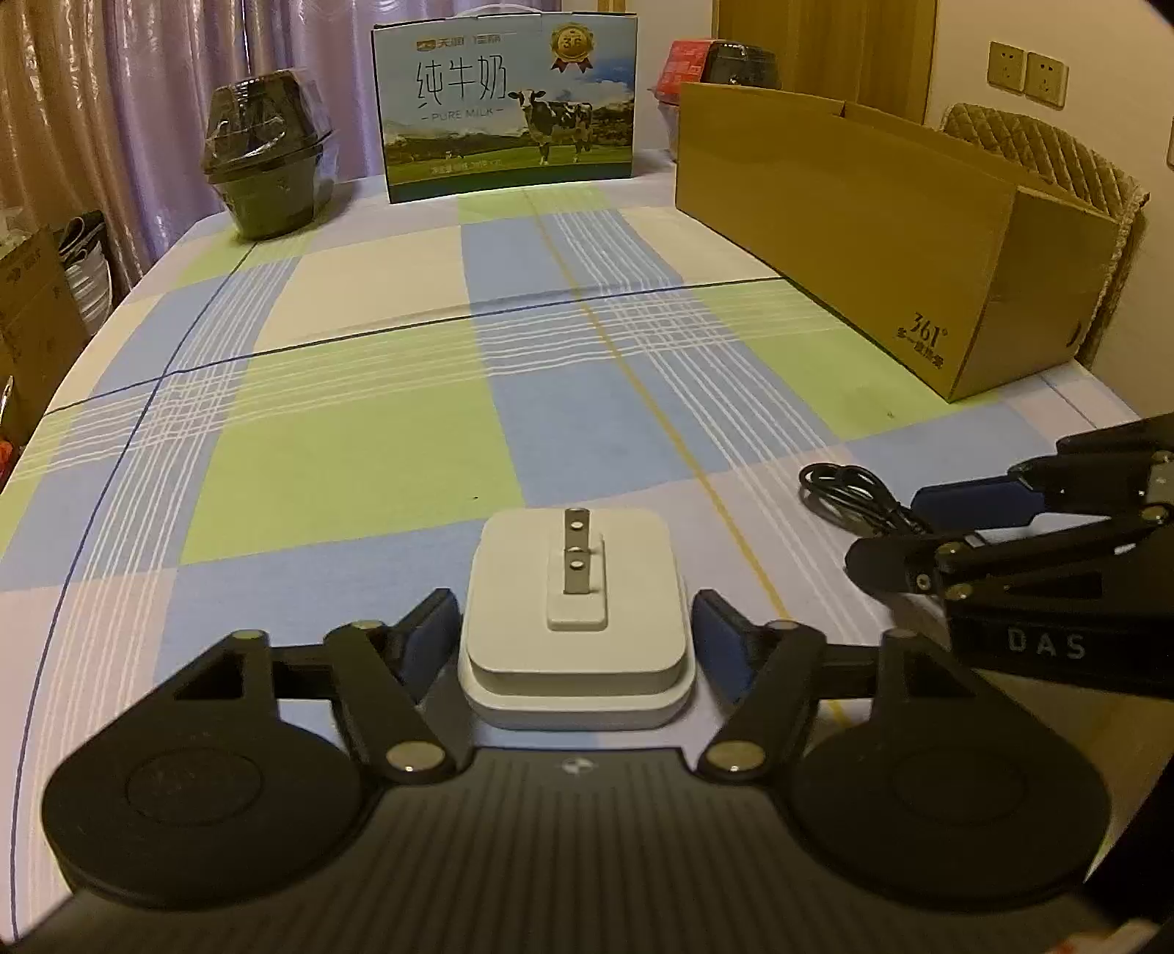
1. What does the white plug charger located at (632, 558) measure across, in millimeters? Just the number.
55
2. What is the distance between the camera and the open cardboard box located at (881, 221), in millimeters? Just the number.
261
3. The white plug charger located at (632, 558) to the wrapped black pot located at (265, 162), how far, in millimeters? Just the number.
503
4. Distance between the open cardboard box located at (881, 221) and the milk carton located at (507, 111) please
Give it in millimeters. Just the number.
399
